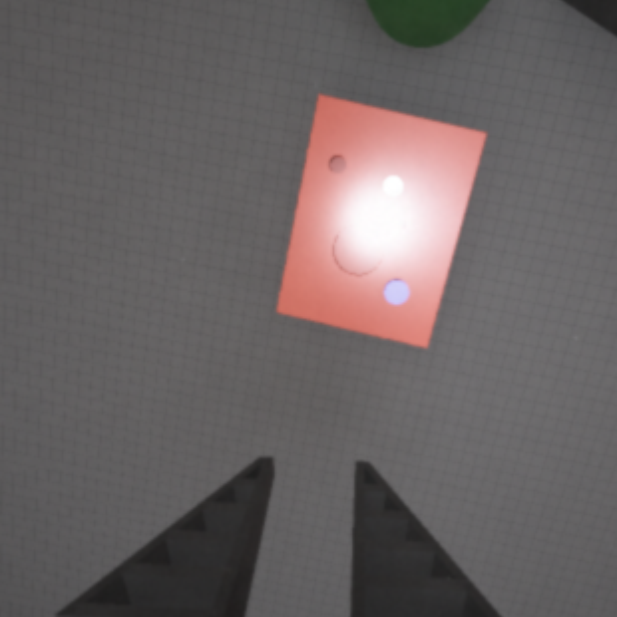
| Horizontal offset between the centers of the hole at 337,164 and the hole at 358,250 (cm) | 5.1 centimeters |
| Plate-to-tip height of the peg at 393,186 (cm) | 0.8 centimeters |
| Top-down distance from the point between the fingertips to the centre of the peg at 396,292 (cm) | 5.2 centimeters |
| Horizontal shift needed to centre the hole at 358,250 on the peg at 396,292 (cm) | 3.4 centimeters |
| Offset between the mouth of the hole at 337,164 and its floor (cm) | 0.8 centimeters |
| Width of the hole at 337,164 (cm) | 1.0 centimeters |
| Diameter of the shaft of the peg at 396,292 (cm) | 1.5 centimeters |
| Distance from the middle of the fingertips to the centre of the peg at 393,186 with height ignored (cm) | 10.6 centimeters |
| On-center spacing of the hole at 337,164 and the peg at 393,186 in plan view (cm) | 3.5 centimeters |
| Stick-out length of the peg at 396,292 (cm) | 0.7 centimeters |
